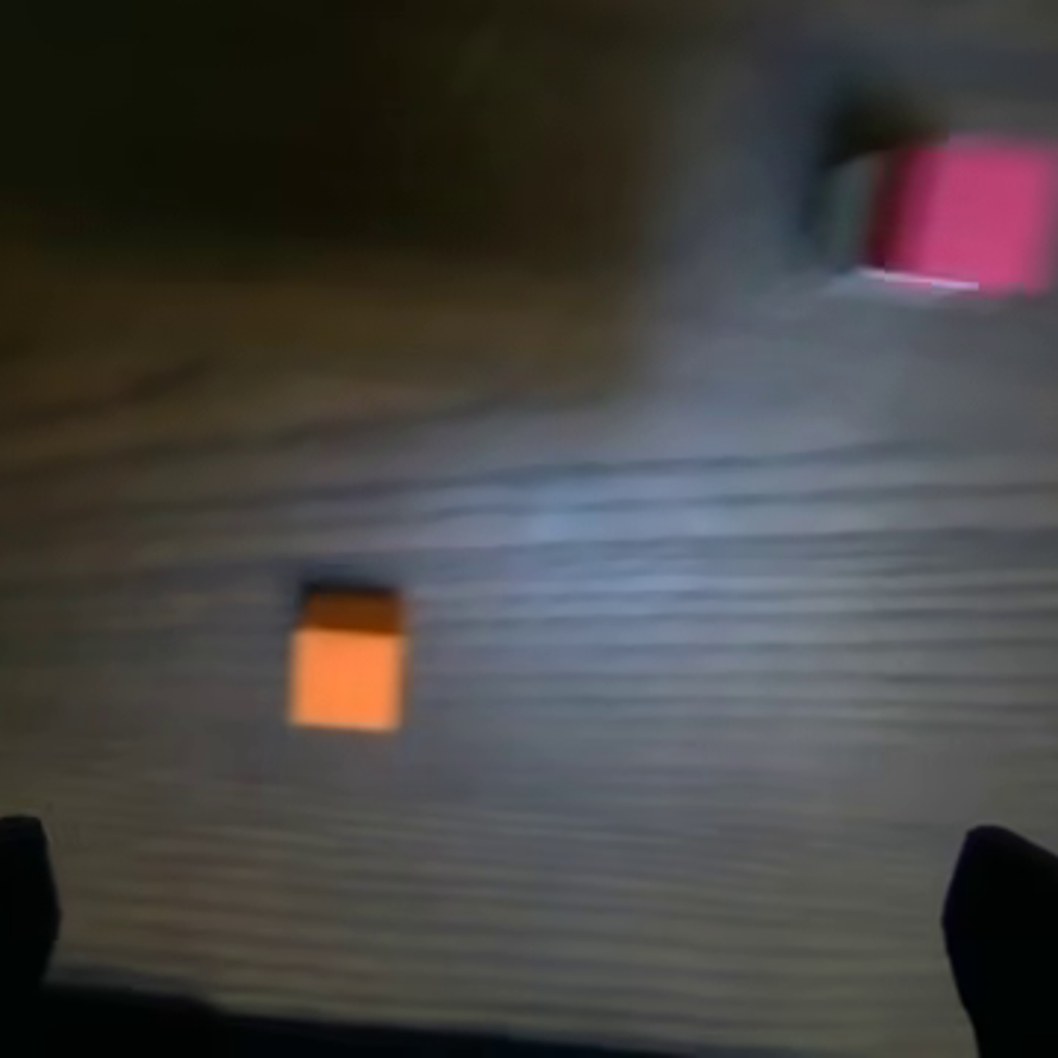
- If a cursor that belongs on the orange cube @ (348,642) sat on the pink cube @ (974,195) instead, which way would it be off, left or right?
- right
- Poking the orange cube @ (348,642) so it moves away from the image's vertical centre line: left or right side?
- right
